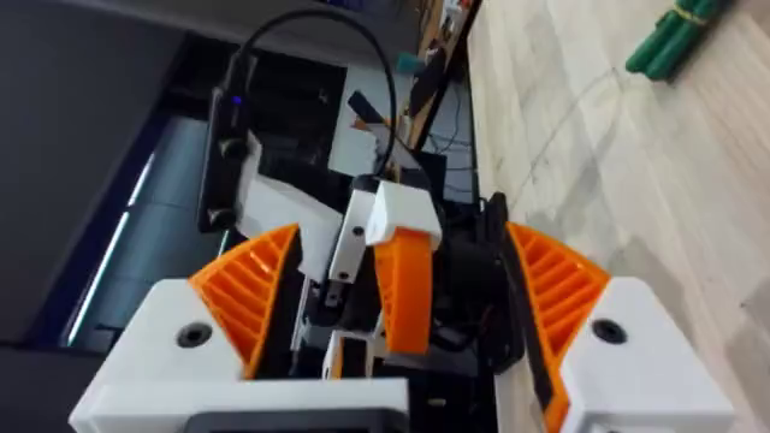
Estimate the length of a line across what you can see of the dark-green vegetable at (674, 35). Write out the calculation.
Real size ≈ 2.8 cm
Edge pixels: (657, 21), (692, 50)
Size in the image = sqrt((692 - 657)^2 + (50 - 21)^2) = 45 px
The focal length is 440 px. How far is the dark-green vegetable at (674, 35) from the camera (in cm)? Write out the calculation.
Distance = focal length * real size / size in the image = 440 * 2.8 / 45 = 27.4 cm
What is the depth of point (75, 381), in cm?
200.3
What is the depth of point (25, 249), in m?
2.21
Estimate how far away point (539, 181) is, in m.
0.44
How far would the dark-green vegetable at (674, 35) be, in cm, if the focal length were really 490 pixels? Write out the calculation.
Distance = focal length * real size / size in the image = 490 * 2.8 / 45 = 30.5 cm
